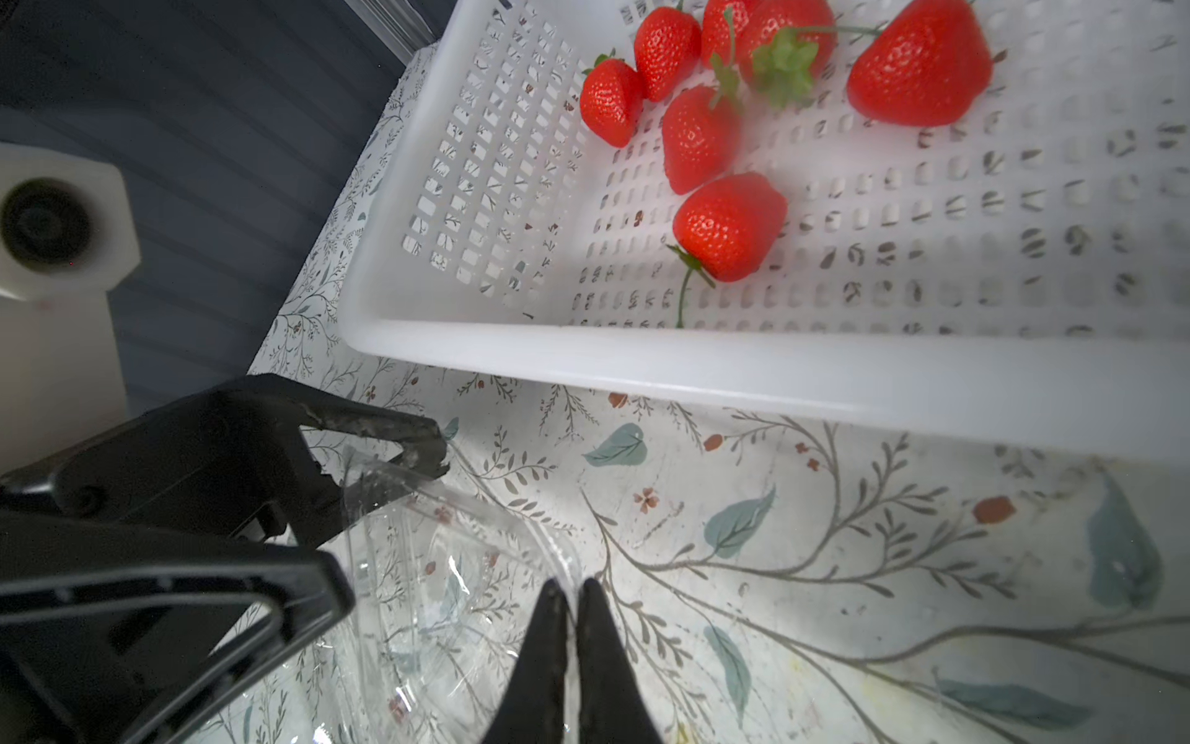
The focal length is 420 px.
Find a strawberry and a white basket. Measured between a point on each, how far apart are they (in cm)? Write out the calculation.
Strawberry: pixel (919, 79), depth ≈ 13.9 cm
White basket: pixel (1010, 223), depth ≈ 14.1 cm
Difference across the image ≈ 5.5 cm
Depth difference = 14.1 − 13.9 = 0.2 cm
Straight-line distance = √(difference across the image² + depth difference²) = √(5.5² + 0.2²) = 5.5 cm
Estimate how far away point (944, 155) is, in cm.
15.8
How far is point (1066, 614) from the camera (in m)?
0.110
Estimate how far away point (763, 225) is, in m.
0.158
